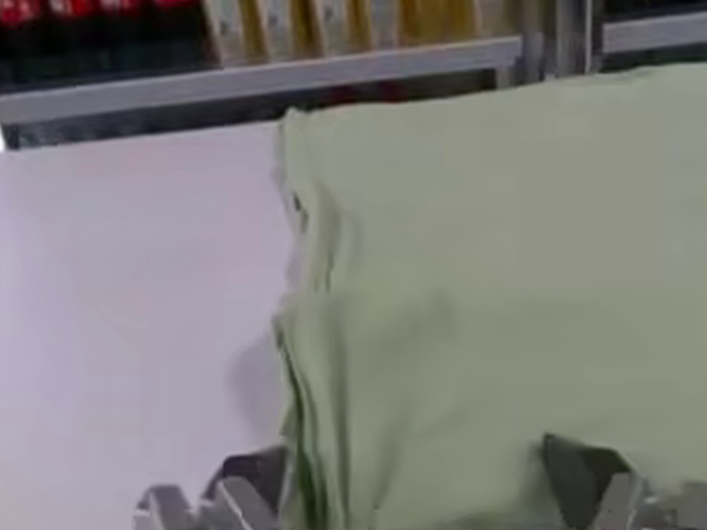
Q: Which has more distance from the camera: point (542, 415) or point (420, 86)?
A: point (420, 86)
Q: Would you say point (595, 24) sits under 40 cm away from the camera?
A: No.
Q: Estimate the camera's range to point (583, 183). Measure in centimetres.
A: 41.6
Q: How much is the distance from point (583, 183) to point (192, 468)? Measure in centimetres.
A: 26.7
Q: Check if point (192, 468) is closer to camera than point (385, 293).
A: Yes.
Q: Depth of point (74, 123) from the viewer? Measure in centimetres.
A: 133.1
